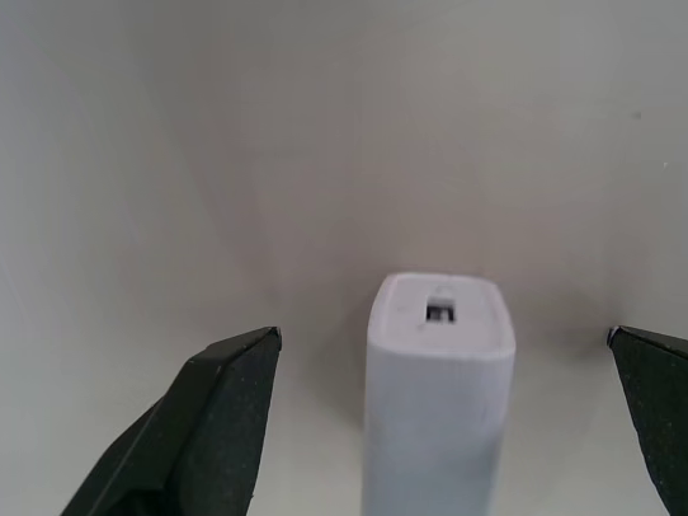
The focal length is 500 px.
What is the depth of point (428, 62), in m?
0.086
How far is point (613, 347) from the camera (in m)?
0.102
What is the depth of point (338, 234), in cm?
10.0
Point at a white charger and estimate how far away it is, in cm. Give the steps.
Position in the image: (439, 432)
Edge pixels: (365, 423), (501, 438)
Span in pixels = √((501 - 365)² + (438 - 423)²) = 137 px
Physical span ≈ 2.3 cm
Distance = focal length · physical span / span in pixels = 500 · 2.3 / 137 = 8.4 cm
